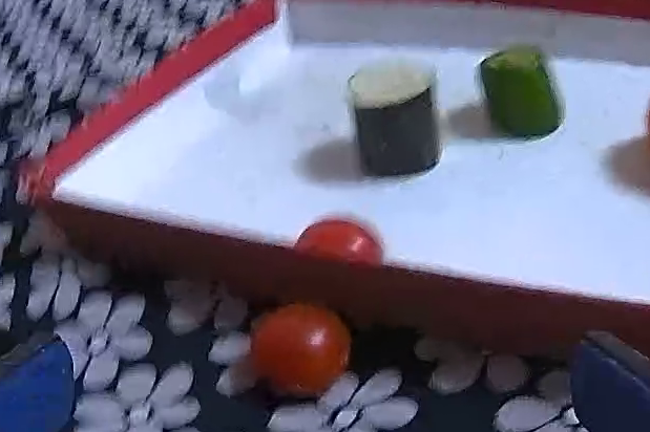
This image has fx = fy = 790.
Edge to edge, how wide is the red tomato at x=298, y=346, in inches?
Probably around 1.1 in.

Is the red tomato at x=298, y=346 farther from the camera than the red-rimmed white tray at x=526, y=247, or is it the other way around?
The red-rimmed white tray.

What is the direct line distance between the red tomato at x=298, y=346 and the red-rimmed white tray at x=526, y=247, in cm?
My estimate is 8.6 cm.

